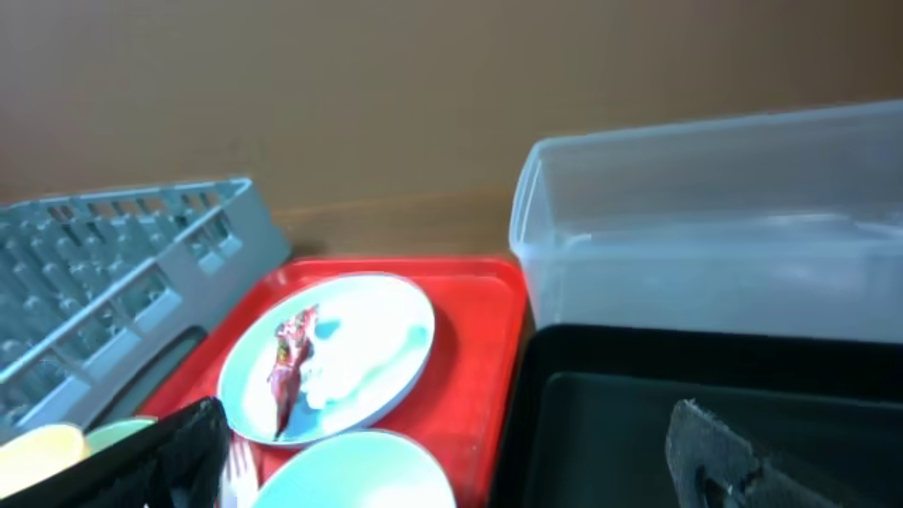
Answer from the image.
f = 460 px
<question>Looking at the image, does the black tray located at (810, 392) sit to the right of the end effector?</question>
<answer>Yes.</answer>
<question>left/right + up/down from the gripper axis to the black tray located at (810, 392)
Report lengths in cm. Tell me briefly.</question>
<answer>It's 22.1cm right and 12.1cm down.</answer>
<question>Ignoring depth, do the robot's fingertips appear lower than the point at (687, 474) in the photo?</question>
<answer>No.</answer>
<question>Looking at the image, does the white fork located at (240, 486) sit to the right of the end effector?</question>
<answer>No.</answer>
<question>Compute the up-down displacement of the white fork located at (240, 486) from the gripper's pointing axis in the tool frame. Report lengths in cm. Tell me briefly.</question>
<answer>Should be 19.9cm down.</answer>
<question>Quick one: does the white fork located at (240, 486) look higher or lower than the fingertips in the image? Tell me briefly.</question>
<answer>The white fork located at (240, 486) is lower in the image.</answer>
